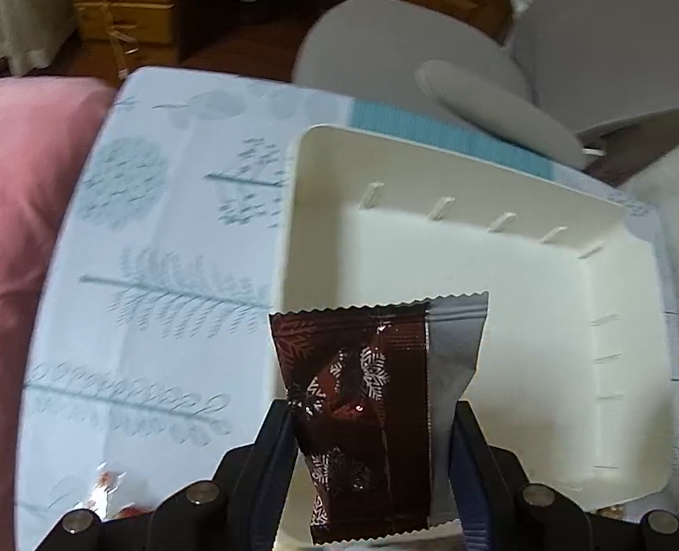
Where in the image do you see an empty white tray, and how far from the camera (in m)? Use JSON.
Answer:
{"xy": [515, 314], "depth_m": 0.353}

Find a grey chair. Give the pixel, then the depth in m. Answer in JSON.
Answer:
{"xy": [612, 42], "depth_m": 0.498}

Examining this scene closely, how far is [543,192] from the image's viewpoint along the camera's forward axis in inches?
12.22

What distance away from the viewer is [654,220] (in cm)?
46.2

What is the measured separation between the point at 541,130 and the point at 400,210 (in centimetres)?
22.4

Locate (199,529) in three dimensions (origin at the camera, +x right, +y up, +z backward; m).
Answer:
(-0.026, -0.045, -0.065)

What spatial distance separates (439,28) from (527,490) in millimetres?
904

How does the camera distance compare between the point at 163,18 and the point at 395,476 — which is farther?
the point at 163,18

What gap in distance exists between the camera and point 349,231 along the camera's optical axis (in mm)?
341

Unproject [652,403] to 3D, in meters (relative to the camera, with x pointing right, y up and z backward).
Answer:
(0.264, -0.105, -0.281)

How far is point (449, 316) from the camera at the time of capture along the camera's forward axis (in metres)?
0.107

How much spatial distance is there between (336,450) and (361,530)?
0.109 feet

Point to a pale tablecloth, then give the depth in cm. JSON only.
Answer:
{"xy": [144, 266], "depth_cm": 29.7}

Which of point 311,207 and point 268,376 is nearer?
point 268,376

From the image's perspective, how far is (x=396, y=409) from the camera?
0.108 m

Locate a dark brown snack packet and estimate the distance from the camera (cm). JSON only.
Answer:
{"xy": [361, 391], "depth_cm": 10.7}

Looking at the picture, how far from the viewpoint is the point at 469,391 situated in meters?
0.319

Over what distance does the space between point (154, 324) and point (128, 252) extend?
0.060 metres

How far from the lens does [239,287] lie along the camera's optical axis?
1.014 feet

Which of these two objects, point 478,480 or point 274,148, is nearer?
point 478,480

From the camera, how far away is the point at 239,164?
13.48 inches
